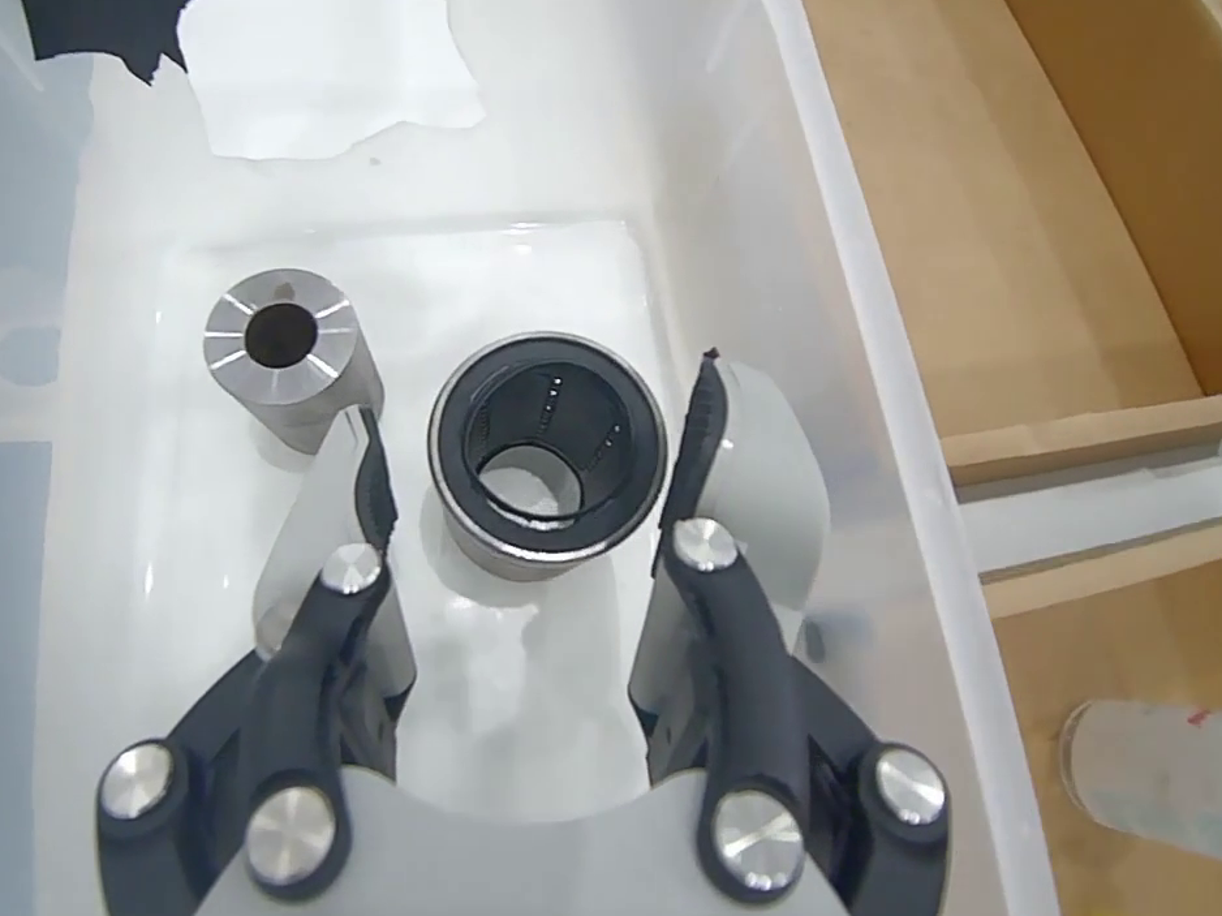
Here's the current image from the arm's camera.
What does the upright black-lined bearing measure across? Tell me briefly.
2.0 inches, roughly.
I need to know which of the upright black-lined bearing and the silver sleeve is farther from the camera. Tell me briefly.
Probably the upright black-lined bearing.
